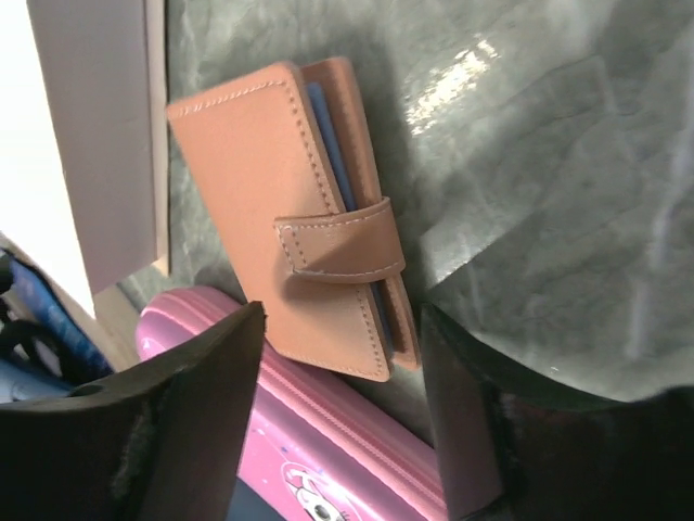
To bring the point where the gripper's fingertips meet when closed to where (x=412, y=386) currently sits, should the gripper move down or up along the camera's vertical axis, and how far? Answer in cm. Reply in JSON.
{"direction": "down", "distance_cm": 3.4}

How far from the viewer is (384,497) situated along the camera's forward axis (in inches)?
6.33

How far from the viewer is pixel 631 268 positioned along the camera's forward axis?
0.105 m

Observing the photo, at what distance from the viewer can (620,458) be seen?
40 mm

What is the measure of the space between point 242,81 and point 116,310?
24.0cm

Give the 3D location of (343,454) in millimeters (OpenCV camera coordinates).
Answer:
(-5, 77, 167)

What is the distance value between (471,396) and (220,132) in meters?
0.101

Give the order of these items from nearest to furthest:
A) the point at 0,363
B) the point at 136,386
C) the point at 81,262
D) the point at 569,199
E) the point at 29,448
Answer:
the point at 29,448
the point at 136,386
the point at 569,199
the point at 81,262
the point at 0,363

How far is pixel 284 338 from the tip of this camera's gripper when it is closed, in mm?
33

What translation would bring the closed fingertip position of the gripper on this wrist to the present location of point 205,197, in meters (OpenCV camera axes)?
(-0.048, -0.040, 0.001)

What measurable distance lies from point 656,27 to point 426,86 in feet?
0.162

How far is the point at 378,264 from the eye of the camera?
0.405 ft

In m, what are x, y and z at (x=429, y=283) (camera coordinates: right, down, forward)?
(0.025, 0.008, 0.143)

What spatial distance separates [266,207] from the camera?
13.3 cm

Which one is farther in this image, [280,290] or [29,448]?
[280,290]

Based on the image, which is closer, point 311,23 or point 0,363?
point 311,23

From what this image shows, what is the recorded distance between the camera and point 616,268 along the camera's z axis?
0.352 feet

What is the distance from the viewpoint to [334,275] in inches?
5.07

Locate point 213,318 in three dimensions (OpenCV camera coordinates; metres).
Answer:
(-0.064, 0.027, 0.192)

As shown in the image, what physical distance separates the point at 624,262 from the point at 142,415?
110 millimetres

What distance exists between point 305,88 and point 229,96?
2.5cm

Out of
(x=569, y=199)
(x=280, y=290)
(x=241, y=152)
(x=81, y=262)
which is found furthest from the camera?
(x=81, y=262)

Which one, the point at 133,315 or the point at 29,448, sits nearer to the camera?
the point at 29,448

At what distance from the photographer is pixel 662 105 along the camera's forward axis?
8.7cm

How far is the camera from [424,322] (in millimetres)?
132

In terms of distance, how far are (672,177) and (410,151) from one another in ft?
0.207

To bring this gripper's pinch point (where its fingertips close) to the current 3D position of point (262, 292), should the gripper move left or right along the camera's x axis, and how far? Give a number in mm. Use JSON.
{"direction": "left", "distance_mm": 30}
